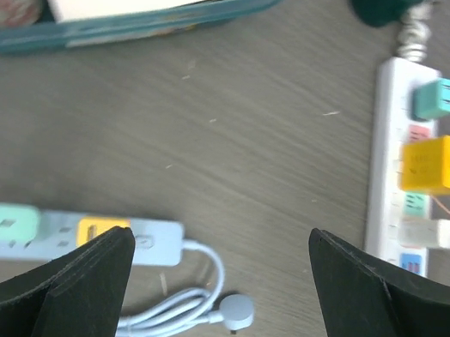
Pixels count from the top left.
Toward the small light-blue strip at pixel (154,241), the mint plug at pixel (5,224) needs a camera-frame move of 4 inches right, 1 inch down and 3 inches forward.
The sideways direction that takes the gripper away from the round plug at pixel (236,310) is left.
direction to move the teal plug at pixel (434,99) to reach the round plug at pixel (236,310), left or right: left
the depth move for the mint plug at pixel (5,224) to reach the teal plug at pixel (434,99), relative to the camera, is farther
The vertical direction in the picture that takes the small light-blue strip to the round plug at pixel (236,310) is down.
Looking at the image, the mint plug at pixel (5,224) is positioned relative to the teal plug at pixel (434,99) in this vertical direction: down.
